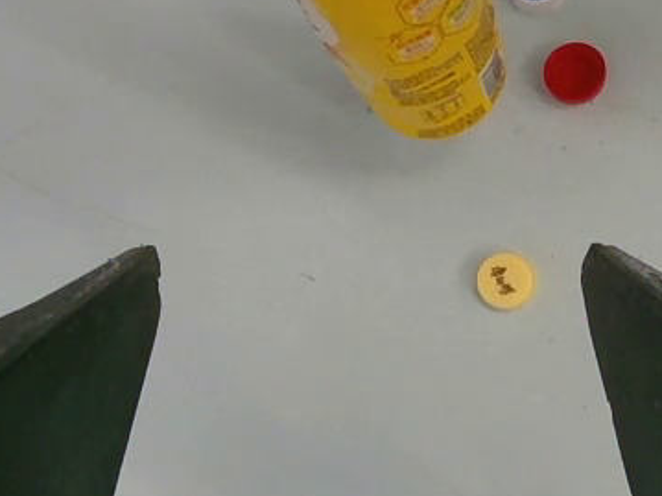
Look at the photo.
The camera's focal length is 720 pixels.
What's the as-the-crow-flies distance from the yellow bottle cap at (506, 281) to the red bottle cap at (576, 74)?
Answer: roughly 11.5 cm
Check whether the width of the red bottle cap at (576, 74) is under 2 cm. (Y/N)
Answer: N
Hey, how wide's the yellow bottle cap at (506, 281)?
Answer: Probably around 2.9 cm.
